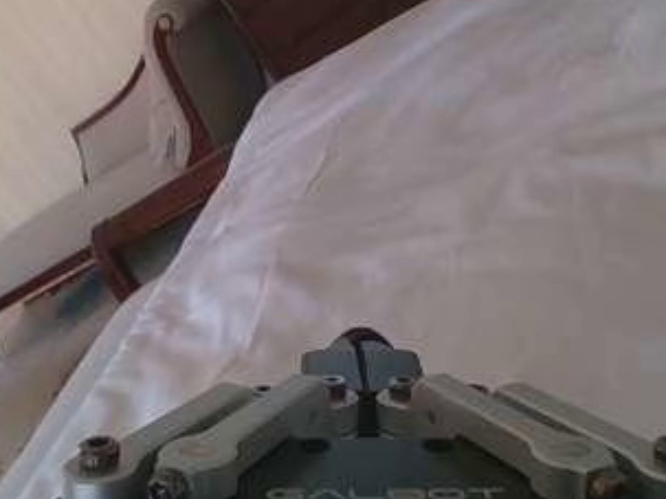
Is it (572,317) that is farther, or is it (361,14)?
(361,14)

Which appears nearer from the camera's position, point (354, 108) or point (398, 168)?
point (398, 168)

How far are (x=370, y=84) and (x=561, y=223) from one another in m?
0.645

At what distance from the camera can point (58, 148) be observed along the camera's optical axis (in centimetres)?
408.2

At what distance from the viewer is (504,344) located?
54.7cm

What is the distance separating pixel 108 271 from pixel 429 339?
1407mm

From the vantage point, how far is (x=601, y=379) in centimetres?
47.9

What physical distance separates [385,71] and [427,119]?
0.940 ft

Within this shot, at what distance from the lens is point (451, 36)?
46.11 inches

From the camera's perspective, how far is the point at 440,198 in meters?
0.774

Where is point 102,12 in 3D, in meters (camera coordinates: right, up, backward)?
(-1.015, 1.046, -3.676)

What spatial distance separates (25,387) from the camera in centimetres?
339.1

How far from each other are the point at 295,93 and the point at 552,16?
0.610m

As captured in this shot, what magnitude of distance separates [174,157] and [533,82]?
2.493 metres

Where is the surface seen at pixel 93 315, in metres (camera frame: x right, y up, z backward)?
(-1.003, -0.270, -3.618)

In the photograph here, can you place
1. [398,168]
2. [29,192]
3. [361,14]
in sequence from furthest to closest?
1. [29,192]
2. [361,14]
3. [398,168]

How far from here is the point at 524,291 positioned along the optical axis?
0.579 meters

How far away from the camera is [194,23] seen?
3.052m

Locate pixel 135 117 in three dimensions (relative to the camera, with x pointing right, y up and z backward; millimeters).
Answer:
(-882, 592, -3782)

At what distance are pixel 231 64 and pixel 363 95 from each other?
7.286ft

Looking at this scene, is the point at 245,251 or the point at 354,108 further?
the point at 354,108

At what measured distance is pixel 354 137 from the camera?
3.503 feet

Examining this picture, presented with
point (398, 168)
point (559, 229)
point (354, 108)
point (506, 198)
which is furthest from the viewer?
point (354, 108)
